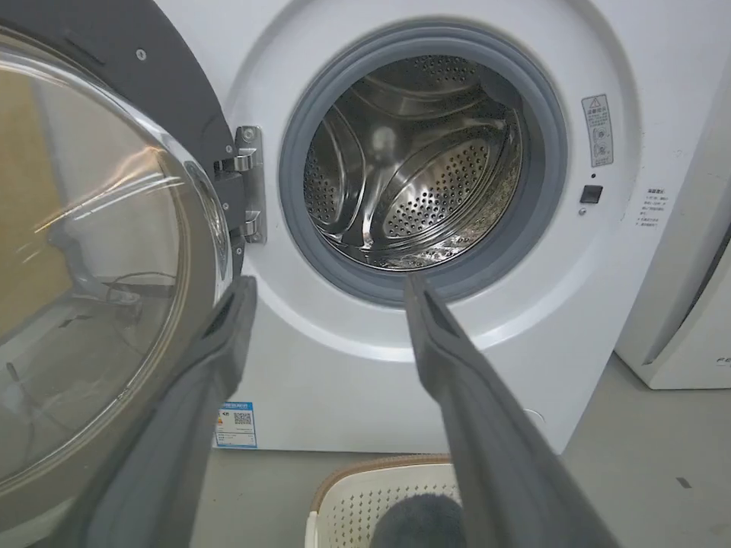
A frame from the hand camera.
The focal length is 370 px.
Looking through the camera, the surface at column 213, row 20 is about 13.3 inches away.
From the lens, the surface at column 584, row 161 is about 17.3 inches away.
The surface at column 614, row 380 sits 34.5 inches from the camera.
